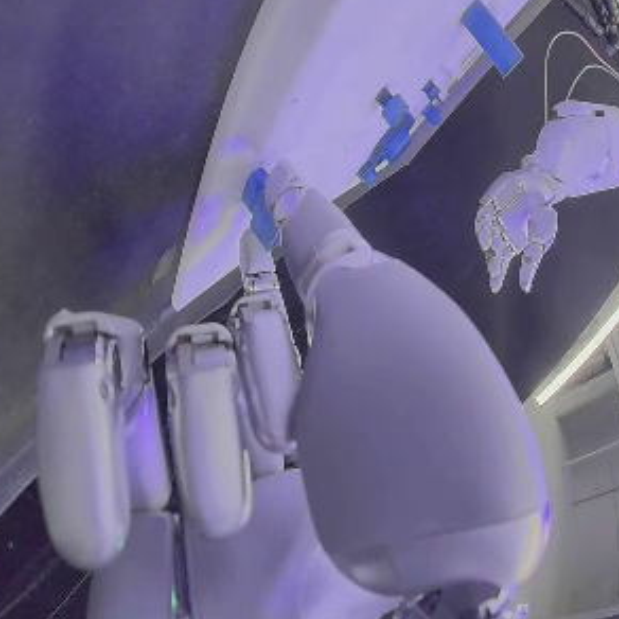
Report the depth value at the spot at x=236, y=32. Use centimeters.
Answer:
About 6.2 cm
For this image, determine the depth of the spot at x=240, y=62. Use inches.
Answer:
About 2.8 in
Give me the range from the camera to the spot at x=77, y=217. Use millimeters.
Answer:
About 65 mm
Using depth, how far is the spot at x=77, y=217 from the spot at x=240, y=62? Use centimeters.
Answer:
About 5.9 cm
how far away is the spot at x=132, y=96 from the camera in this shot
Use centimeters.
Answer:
About 5.4 cm
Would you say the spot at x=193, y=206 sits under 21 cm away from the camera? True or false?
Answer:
True
